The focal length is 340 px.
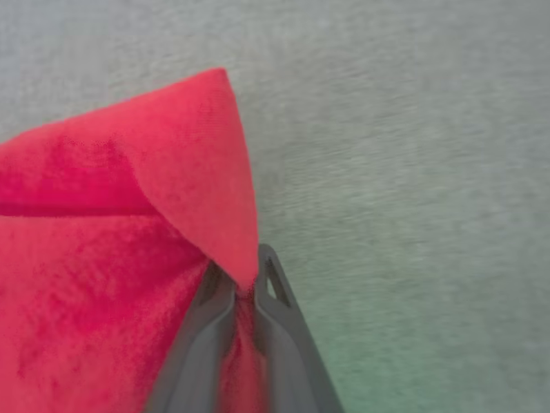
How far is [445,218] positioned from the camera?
133mm

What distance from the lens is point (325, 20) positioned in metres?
0.149

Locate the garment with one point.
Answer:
[5,278]

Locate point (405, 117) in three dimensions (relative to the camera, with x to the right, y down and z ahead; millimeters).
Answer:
(51, -35, 139)

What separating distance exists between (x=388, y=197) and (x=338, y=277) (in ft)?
0.117

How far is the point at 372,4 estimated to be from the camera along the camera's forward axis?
5.92 inches

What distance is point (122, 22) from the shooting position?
0.155m

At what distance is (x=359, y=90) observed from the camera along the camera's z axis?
0.142 meters

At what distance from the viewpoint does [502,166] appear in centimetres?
13.5

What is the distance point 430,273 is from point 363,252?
0.024 m

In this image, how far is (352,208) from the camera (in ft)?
0.442

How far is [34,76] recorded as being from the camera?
15.0 centimetres

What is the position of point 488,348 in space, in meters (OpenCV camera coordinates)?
(0.073, 0.049, 0.125)
